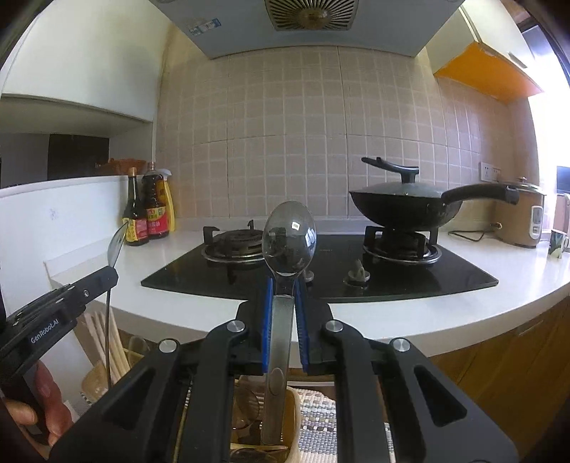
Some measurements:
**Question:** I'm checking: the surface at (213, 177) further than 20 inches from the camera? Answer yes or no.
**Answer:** yes

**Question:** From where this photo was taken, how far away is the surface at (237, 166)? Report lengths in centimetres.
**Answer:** approx. 79.8 centimetres

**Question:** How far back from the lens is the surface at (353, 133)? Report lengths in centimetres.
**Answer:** approx. 72.1 centimetres

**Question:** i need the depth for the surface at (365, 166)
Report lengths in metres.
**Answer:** approx. 0.743 metres

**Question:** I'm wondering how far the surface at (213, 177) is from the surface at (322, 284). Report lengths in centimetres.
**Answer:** approx. 64.1 centimetres

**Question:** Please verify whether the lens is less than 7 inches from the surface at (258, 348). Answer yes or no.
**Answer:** yes

